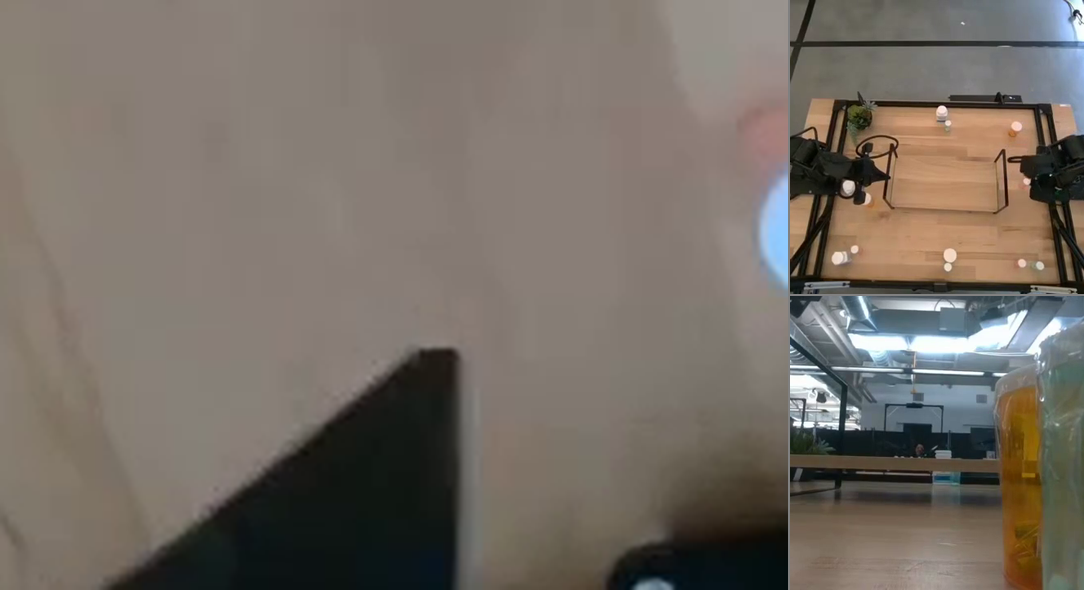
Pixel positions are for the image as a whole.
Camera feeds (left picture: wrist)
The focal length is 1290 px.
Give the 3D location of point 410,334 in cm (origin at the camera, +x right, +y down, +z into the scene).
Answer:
(0.4, 0.8, 28.6)

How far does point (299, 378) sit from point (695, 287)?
0.294ft

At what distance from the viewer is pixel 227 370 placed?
29.6cm

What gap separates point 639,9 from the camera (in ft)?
0.831

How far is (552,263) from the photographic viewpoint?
275 mm

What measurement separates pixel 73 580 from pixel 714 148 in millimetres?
181

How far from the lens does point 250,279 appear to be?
0.288 m

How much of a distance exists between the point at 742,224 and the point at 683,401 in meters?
0.042

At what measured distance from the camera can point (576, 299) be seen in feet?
0.907

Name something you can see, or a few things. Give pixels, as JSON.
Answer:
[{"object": "tiny pink bottle", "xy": [786, 125]}]

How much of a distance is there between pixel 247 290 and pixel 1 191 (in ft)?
0.188

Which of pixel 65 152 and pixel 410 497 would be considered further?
pixel 65 152

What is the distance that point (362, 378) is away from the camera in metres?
0.291

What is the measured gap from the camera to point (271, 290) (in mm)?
288

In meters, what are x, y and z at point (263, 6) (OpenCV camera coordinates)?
(-0.026, -0.060, 0.266)

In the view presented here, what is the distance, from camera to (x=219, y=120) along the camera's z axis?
276 millimetres
